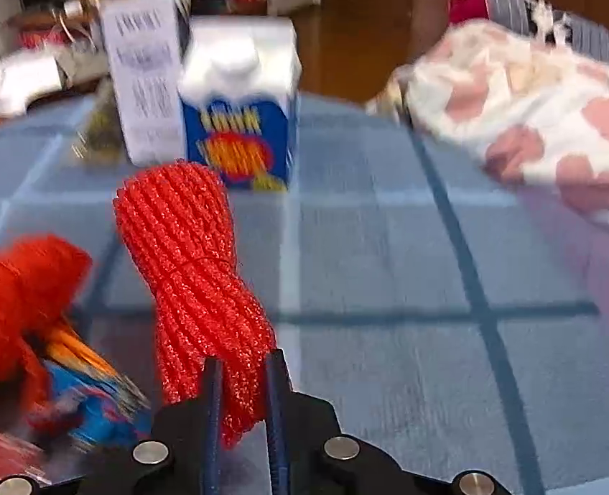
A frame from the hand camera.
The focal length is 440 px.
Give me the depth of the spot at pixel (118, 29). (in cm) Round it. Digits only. 26
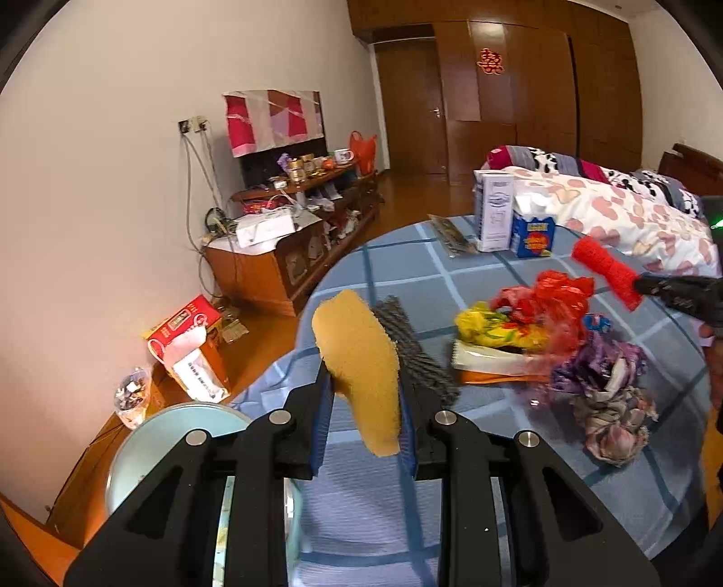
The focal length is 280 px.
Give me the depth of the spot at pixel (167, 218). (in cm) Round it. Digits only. 105
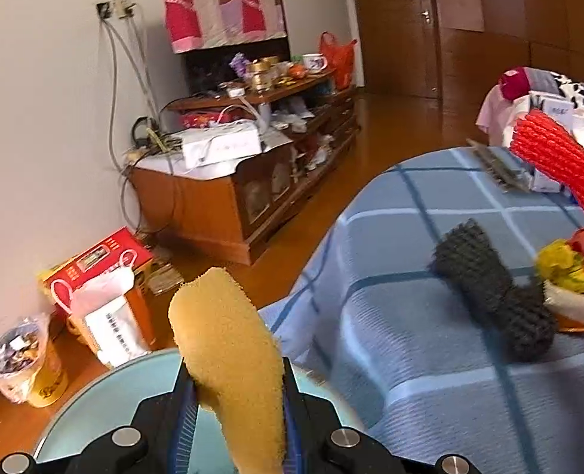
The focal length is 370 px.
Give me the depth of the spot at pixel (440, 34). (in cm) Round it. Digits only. 291
